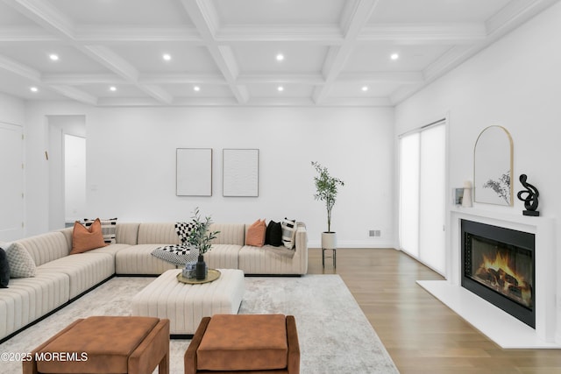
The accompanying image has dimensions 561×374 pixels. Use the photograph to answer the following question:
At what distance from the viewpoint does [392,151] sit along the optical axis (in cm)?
659

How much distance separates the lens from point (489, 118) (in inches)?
141

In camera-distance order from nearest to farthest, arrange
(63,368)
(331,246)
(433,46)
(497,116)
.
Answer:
(63,368) → (497,116) → (433,46) → (331,246)

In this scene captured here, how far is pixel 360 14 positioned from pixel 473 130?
2084mm

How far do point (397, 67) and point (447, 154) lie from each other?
60.5 inches

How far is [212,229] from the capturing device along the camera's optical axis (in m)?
5.17

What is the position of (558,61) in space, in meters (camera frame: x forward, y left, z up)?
(2.69, -2.38, 1.07)

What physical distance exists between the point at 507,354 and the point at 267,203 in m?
4.70

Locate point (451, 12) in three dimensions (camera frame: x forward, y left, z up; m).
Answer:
(3.24, -1.76, 1.80)

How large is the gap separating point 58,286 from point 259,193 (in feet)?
12.9

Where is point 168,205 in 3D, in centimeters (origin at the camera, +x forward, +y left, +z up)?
(667, 237, -39)

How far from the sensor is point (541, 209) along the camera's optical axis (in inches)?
113

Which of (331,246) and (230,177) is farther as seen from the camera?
(230,177)

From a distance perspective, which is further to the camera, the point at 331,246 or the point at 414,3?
the point at 331,246

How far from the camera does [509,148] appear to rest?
3.23m

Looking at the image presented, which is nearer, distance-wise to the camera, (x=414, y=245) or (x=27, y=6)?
(x=27, y=6)

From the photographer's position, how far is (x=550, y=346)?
2.63 meters

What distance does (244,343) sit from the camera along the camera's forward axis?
1.81m

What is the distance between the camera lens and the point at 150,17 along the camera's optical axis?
3293 millimetres

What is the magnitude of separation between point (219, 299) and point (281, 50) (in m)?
3.17

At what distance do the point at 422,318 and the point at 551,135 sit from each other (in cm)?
207

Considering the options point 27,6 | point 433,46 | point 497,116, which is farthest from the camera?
point 433,46

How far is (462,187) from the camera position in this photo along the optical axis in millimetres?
4047
